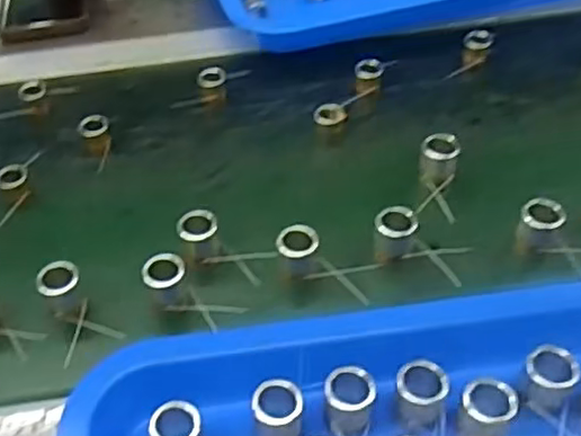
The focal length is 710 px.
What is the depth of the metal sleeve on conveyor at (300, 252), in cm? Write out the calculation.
Opposite edges: (296, 224), (296, 280)
True span ≈ 3.3 cm
Apparent span = 280 − 224 = 56 px
Depth = focal length × true span / apparent span = 710 × 3.3 / 56 = 41.8 cm
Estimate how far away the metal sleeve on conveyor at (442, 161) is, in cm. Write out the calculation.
Opposite edges: (439, 133), (439, 188)
True span ≈ 3.6 cm
Apparent span = 188 − 133 = 55 px
Depth = focal length × true span / apparent span = 710 × 3.6 / 55 = 46.5 cm
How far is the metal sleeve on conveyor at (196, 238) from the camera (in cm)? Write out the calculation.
Opposite edges: (197, 209), (197, 267)
True span ≈ 3.5 cm
Apparent span = 267 − 209 = 58 px
Depth = focal length × true span / apparent span = 710 × 3.5 / 58 = 42.8 cm
